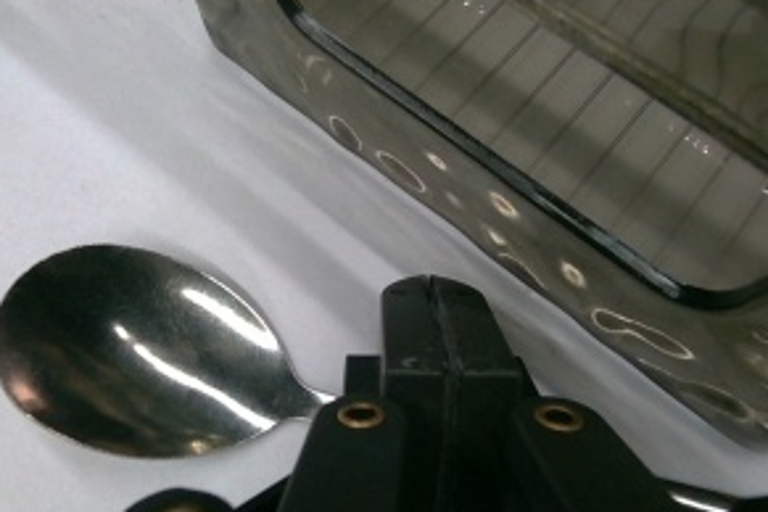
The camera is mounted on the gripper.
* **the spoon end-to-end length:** 5.4 cm.
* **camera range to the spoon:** 10.7 cm.
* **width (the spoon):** 3.6 cm.
